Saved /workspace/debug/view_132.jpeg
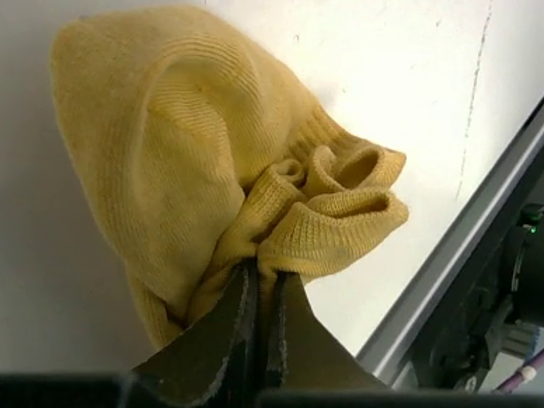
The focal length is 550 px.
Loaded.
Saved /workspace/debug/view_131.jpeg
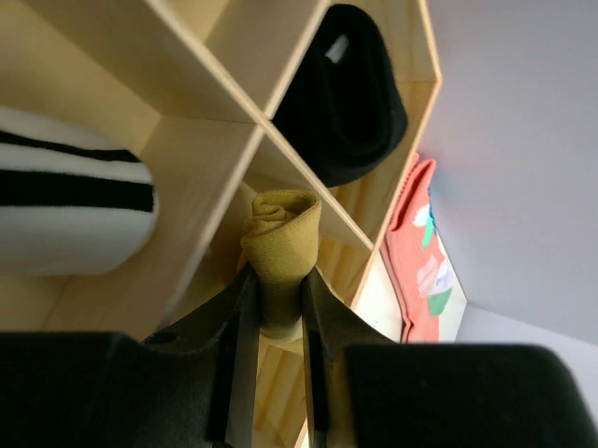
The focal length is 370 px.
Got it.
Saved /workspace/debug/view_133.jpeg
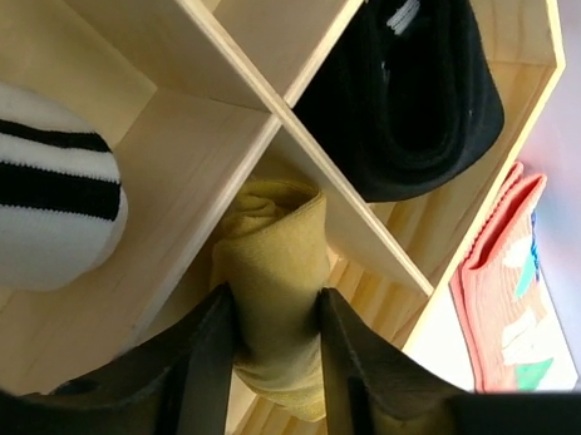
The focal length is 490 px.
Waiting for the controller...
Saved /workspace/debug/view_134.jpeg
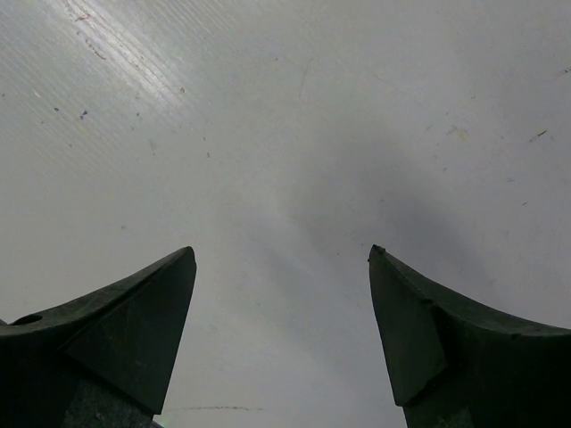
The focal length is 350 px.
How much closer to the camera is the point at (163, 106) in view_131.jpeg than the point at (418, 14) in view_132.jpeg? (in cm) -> 8.7
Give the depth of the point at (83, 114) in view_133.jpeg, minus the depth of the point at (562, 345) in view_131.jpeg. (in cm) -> -60.1
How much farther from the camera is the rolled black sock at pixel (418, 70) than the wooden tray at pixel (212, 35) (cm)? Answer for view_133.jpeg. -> 3.0
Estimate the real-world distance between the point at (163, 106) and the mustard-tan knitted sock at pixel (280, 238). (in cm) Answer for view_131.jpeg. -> 5.8
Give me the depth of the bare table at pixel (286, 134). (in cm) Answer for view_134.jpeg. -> 20.9
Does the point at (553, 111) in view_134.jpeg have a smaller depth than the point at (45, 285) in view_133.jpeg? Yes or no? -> no
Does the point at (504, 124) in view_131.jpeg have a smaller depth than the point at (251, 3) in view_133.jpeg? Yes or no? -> no
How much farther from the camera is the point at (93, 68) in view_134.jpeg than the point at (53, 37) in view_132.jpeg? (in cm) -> 8.6
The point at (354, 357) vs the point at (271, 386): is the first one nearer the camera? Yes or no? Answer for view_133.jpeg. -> yes
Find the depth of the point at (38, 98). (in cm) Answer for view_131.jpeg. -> 9.9
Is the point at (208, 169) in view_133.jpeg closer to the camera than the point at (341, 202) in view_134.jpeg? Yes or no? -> yes
